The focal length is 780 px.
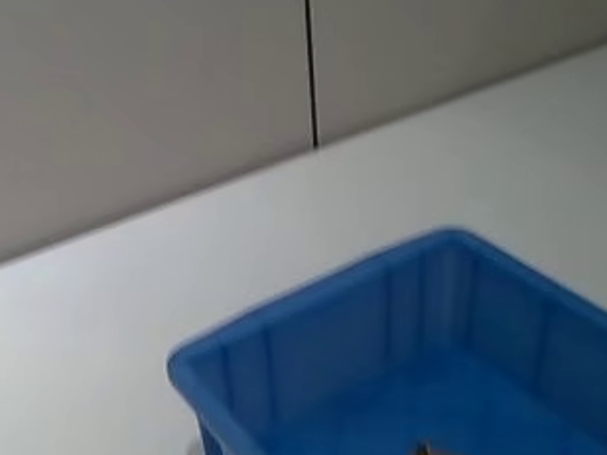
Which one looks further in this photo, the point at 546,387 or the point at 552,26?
the point at 552,26

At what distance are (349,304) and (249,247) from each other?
16.5 centimetres

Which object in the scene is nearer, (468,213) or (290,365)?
(290,365)

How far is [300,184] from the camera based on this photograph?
2.035 ft

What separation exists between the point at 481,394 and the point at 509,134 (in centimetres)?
30.9

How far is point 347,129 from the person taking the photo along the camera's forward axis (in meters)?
0.70

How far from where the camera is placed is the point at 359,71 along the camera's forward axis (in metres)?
0.68

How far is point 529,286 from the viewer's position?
1.277 feet

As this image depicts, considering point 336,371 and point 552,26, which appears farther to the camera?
point 552,26

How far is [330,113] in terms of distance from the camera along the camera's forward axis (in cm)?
67.7

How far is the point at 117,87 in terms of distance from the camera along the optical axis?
558 millimetres

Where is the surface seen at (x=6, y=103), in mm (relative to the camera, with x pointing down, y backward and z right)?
(-87, -517, -205)

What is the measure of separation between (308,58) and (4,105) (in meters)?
0.25

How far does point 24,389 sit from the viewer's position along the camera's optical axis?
435 mm

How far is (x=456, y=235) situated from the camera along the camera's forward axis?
1.382ft

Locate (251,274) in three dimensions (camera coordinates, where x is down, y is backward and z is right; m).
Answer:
(0.032, -0.521, -0.036)

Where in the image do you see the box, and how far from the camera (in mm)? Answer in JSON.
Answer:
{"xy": [237, 389], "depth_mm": 374}

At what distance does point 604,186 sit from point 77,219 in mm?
387
